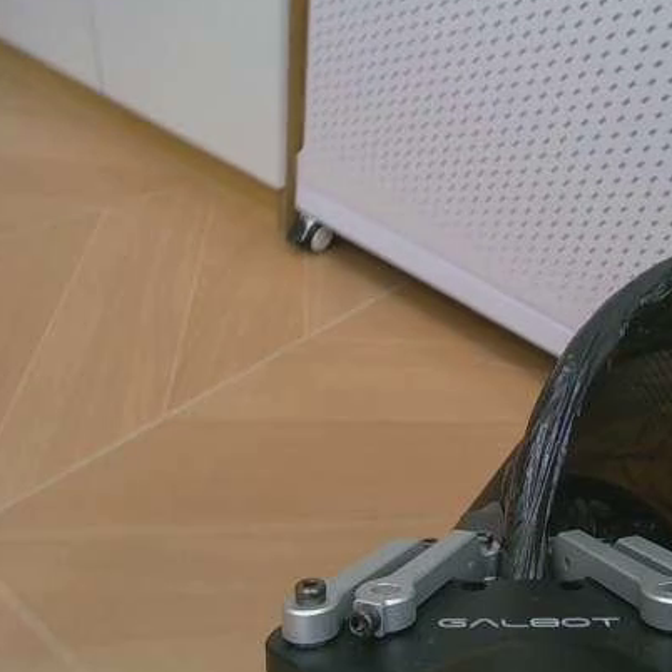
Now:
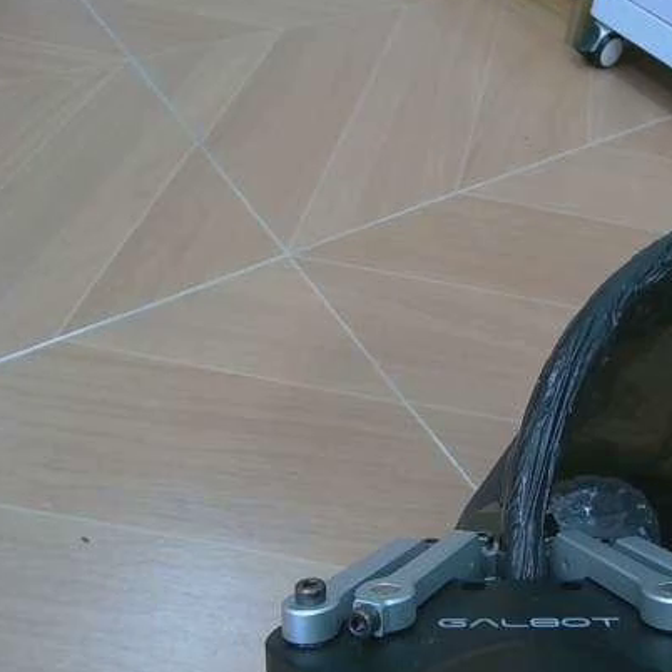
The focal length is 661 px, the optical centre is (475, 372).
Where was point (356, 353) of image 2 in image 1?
[41, 648]
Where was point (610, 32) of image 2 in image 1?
[316, 222]
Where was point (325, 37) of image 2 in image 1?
[8, 256]
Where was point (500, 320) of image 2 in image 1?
[216, 561]
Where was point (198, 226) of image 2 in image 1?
out of view
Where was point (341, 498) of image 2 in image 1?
out of view
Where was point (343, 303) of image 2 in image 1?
[25, 585]
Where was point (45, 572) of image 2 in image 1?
out of view
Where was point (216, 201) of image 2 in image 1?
out of view
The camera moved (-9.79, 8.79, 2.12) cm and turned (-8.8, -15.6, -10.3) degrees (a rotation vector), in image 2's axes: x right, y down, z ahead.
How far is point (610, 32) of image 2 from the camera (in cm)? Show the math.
Same point in image 1: (316, 222)
Lens distortion: small
Corrected for the turn = (316, 222) rotated by (8.8, 15.6, 10.3) degrees = (534, 104)
Shift in x = 534 - 610 = -76 px
Pixels from centre = 534 - 475 = 59 px
Depth = (focal length * move right - pixels from centre * move ahead) / shift = (661 * (-9.79) - 59 * 2.12) / (-76) = (-6471.19 - 125.08) / (-76) = -6596.27 / (-76) = 86.8 cm
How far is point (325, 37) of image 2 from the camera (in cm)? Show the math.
Same point in image 1: (8, 256)
Lens distortion: small
Corrected for the turn = (8, 256) rotated by (8.8, 15.6, 10.3) degrees = (257, 110)
Shift in y = 110 - 37 = 73 px
Pixels from centre = 110 - 372 = -262 px
Depth = (focal length * move down - pixels from centre * move ahead) / shift = (661 * 8.79 - (-262) * 2.12) / 73 = (5810.19 - (-555.44)) / 73 = 6365.63 / 73 = 87.2 cm
